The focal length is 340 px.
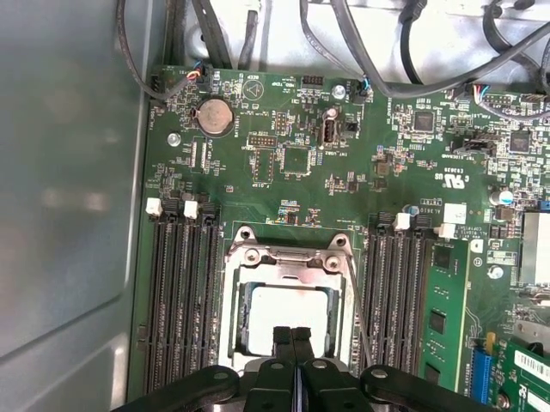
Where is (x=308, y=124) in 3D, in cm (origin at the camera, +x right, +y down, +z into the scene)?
(2.1, -5.0, 20.1)

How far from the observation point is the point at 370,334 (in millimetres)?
198

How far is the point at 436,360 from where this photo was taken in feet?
0.591

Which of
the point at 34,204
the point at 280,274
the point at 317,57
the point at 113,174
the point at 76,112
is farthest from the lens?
the point at 317,57

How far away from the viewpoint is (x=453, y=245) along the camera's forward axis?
0.575 feet

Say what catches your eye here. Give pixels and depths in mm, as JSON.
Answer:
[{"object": "cpu", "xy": [289, 312], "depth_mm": 191}]

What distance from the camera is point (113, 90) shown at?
0.535 feet

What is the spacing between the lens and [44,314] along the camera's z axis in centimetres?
12.4

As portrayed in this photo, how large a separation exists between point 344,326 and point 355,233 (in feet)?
0.179

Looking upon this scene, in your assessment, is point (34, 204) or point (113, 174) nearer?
point (34, 204)

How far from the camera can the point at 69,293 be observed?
0.139 m

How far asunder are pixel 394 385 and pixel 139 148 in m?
0.172

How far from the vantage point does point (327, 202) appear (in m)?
0.200

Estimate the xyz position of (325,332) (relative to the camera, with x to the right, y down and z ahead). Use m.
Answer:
(0.029, 0.069, 0.191)

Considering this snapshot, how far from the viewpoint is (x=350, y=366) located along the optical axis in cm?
19.7

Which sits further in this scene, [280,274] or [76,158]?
[280,274]

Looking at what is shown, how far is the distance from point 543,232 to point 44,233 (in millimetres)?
244

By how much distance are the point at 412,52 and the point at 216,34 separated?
0.122 meters
